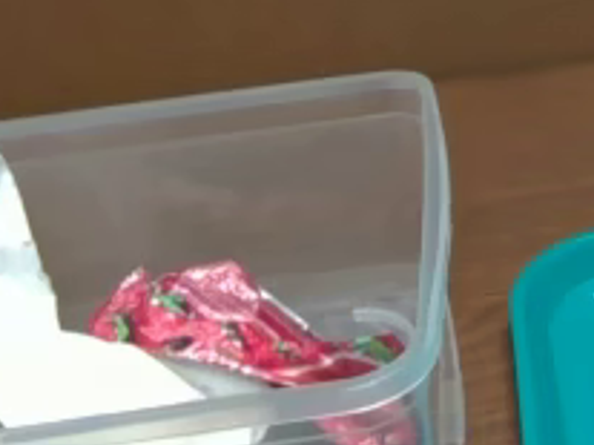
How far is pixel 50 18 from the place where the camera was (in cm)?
65.3

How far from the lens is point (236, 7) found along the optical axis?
62.2 cm

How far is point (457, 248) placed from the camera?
43.9cm

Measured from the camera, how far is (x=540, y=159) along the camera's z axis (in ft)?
1.611

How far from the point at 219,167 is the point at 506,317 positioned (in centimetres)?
13.1

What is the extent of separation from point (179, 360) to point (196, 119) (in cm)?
9.1

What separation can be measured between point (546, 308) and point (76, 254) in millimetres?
194

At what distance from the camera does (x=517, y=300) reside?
1.205 ft

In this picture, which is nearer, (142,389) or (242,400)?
(242,400)

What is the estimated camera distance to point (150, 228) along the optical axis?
400 millimetres

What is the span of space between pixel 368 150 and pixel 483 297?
0.287ft

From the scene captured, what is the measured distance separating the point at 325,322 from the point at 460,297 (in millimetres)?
59

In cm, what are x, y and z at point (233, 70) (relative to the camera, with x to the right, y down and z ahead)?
(-3.9, -10.2, 64.7)

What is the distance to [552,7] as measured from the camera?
0.577 metres

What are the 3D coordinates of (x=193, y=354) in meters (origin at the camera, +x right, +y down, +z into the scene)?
(-0.034, 0.047, 0.349)

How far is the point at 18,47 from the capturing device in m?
0.670

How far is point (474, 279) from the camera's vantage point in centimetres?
41.3

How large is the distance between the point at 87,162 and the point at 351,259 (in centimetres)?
11.0

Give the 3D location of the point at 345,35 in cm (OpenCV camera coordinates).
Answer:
(3.3, -12.2, 61.7)
